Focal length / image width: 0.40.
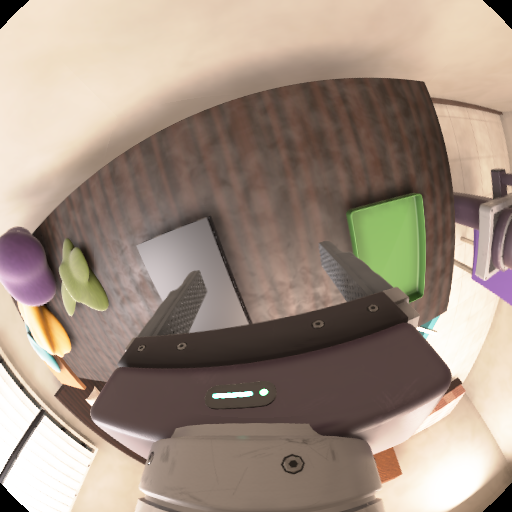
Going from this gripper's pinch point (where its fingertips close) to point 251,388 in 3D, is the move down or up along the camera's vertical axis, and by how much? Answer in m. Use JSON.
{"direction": "down", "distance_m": 0.023}

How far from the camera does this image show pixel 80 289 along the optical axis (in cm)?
45.0

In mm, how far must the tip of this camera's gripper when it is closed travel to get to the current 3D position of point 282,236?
246

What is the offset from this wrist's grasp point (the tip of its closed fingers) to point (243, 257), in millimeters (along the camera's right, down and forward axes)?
(-31, -8, 253)

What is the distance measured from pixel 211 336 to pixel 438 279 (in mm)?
672

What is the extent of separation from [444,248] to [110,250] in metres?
0.91

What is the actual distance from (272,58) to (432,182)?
0.60m

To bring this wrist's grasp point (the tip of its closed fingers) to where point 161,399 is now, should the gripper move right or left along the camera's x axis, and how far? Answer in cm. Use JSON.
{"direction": "left", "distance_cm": 3.1}

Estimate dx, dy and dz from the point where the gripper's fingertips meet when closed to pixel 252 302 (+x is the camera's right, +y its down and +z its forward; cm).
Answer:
(-1.2, 9.7, 28.8)

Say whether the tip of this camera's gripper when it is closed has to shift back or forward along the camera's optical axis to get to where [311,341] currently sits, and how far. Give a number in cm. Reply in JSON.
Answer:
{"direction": "back", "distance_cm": 12.7}

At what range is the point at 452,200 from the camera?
1.202ft

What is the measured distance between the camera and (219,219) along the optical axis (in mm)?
413

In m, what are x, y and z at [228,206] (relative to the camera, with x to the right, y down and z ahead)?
(-0.055, -0.100, 0.404)

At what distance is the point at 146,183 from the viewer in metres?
0.39

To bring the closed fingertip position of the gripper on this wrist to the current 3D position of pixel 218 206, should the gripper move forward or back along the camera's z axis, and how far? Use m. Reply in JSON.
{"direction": "forward", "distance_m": 0.220}

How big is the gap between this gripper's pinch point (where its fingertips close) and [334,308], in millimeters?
118

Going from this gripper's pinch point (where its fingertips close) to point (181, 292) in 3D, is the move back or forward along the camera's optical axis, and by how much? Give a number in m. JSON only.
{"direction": "back", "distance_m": 0.039}

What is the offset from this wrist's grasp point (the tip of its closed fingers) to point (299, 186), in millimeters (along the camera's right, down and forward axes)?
(82, -149, 201)

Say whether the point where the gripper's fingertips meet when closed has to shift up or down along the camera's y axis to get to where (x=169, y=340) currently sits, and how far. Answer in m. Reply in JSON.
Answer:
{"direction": "down", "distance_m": 0.023}

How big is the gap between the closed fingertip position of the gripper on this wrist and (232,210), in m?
0.25
